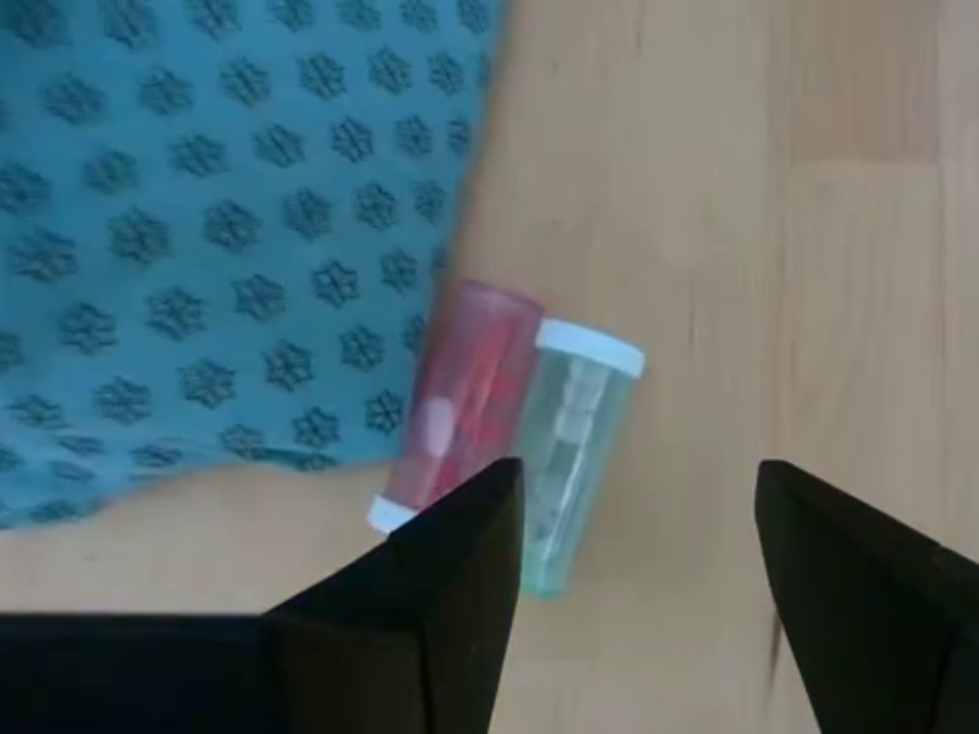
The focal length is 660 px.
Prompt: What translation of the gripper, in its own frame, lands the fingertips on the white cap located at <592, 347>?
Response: left 0.6 centimetres, up 0.4 centimetres, forward 6.3 centimetres

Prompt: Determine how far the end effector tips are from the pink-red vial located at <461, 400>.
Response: ~6.3 centimetres

